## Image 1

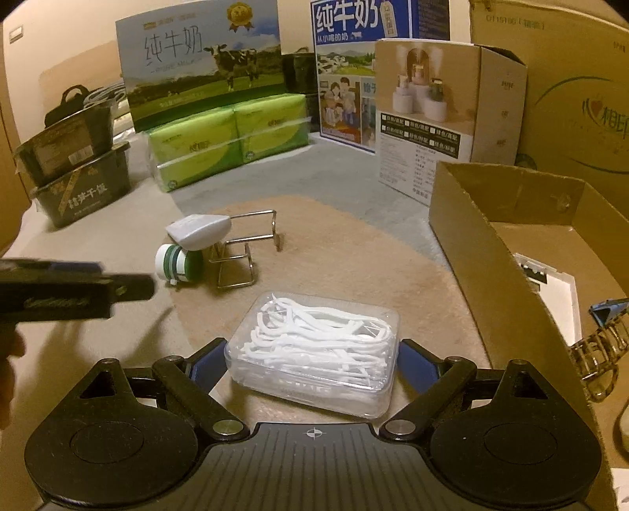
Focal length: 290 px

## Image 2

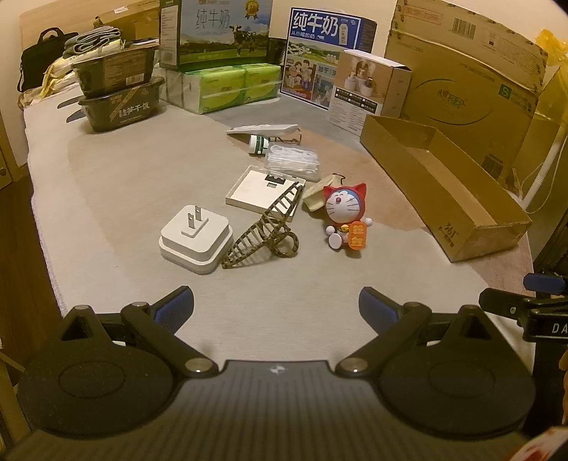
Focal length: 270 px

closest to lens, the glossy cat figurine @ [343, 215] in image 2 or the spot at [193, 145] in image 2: glossy cat figurine @ [343, 215] in image 2
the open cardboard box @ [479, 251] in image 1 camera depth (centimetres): 17
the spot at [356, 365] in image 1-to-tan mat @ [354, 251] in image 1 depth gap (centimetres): 13
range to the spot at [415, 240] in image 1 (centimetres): 26
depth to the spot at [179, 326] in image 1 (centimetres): 20
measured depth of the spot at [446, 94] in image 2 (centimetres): 47
